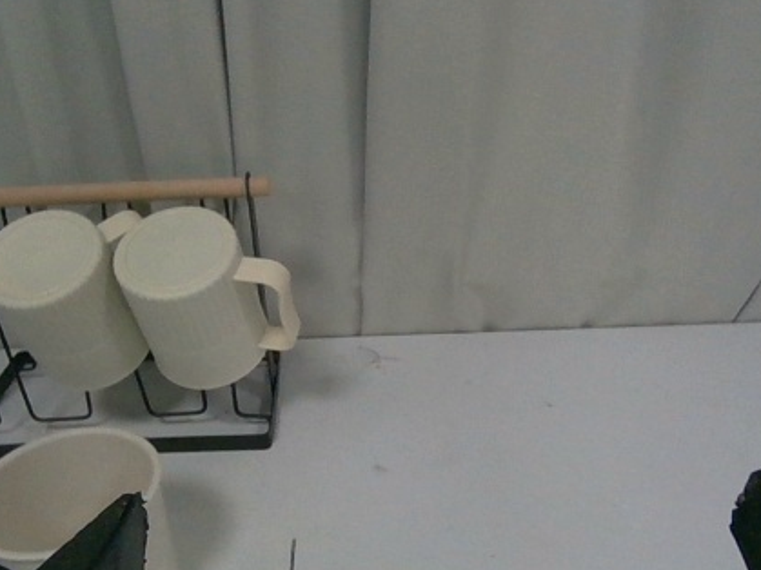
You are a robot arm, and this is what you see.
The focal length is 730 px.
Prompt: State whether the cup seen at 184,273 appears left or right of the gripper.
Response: It's left for the cup seen at 184,273.

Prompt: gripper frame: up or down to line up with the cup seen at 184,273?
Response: Shift down.

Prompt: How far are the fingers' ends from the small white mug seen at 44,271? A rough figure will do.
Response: Distance is 14 inches.

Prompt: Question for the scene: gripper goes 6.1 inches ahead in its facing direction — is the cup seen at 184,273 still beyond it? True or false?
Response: True

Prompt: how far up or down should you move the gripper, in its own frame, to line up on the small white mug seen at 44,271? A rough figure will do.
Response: It's 4 inches down in the gripper's frame.

